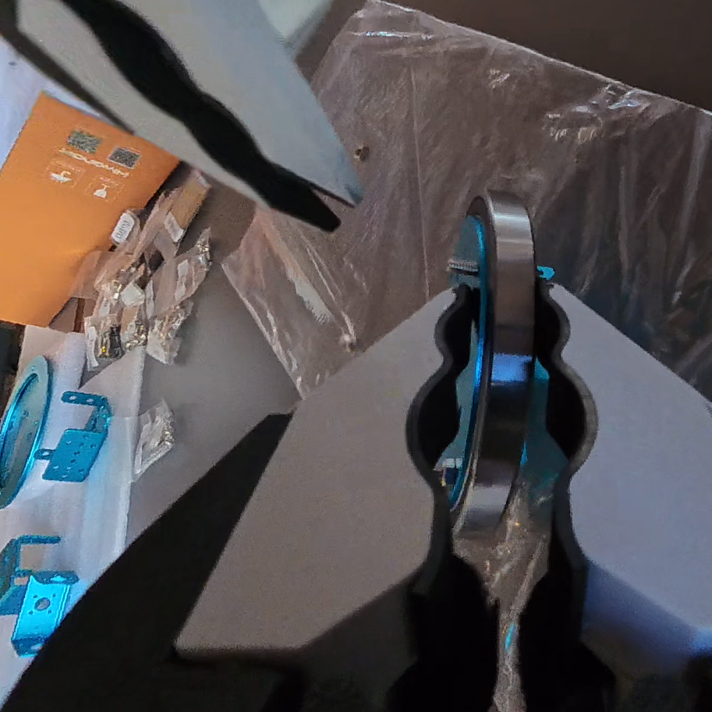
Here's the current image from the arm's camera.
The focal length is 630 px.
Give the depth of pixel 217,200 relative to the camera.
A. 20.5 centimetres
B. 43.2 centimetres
B
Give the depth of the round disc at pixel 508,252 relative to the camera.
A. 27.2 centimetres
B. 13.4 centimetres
B
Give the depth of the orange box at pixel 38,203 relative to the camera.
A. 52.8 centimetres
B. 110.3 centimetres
A
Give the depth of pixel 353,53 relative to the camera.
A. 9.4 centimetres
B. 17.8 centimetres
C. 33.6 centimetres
C
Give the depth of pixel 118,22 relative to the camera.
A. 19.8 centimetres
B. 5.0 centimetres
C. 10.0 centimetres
A
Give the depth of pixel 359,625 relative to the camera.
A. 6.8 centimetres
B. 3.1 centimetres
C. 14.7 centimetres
A
